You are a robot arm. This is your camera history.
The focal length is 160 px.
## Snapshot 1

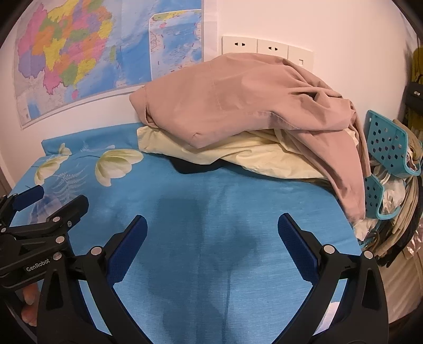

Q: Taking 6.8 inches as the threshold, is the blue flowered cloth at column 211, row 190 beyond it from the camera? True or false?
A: true
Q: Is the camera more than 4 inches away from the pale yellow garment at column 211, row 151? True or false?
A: true
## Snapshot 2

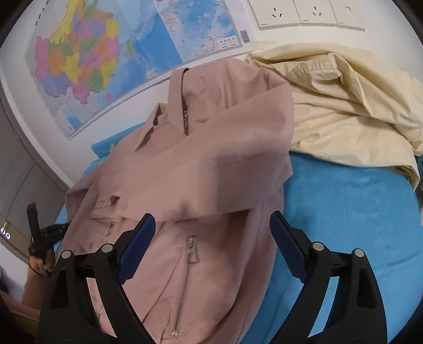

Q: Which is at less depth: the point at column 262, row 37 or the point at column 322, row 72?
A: The point at column 322, row 72 is in front.
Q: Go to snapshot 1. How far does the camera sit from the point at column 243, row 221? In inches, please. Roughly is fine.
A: Approximately 9 inches.
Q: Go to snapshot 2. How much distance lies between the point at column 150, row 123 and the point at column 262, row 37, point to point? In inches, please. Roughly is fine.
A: Somewhere around 12 inches.
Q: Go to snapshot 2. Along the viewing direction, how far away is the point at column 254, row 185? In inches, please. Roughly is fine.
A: 6 inches or so.
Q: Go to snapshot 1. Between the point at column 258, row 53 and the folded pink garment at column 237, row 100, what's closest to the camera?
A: The folded pink garment at column 237, row 100, by the look of it.
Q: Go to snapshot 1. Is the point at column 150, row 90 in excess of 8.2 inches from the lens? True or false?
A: true
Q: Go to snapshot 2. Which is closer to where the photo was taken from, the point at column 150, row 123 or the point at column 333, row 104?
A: Going with the point at column 333, row 104.
